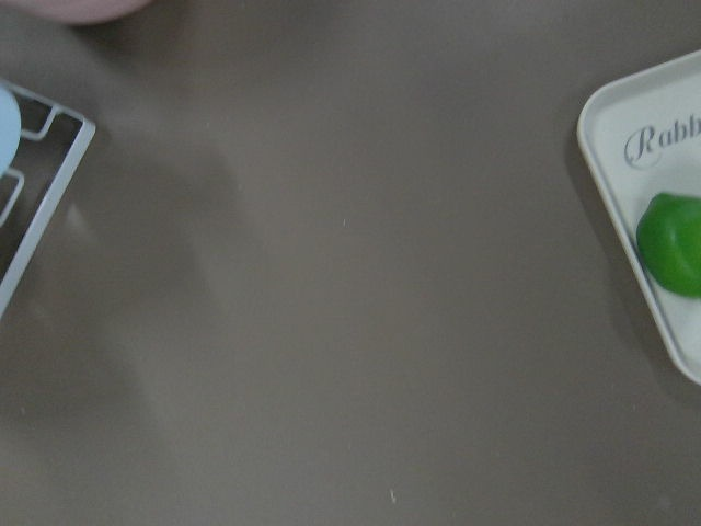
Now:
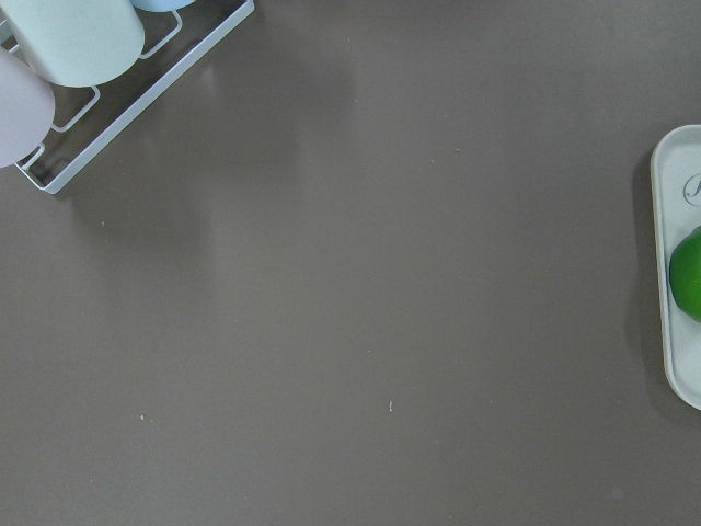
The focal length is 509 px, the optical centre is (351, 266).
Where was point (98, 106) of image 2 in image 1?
out of view
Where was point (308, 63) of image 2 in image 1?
[175, 163]
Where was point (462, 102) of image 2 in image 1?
[355, 145]
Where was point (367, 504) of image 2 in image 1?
out of view
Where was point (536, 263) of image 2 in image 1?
[493, 292]
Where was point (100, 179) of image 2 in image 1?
[1, 370]
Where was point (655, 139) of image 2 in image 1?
[575, 113]
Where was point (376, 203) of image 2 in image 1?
[301, 289]
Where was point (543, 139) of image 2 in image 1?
[455, 154]
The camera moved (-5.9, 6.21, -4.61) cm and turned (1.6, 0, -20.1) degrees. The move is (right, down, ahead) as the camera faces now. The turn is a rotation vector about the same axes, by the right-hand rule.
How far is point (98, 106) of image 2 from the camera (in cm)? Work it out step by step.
In image 1: out of view, so can't triangulate
Estimated depth ≈ 40.4 cm
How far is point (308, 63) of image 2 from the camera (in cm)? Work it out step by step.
In image 1: (175, 163)
Lens distortion: small
With the camera's turn undone = (175, 163) rotated by (-1.6, 0, 20.1) degrees = (220, 124)
Disparity in x = 220 − 308 = -88 px
Pixels from centre = 220 − 351 = -131 px
Depth = (focal length × move right − pixels from centre × move ahead) / disparity = (509 × (-5.9) − (-131) × (-4.61)) / (-88) = (-3003.1 − 603.91) / (-88) = -3607.01 / (-88) = 41.0 cm
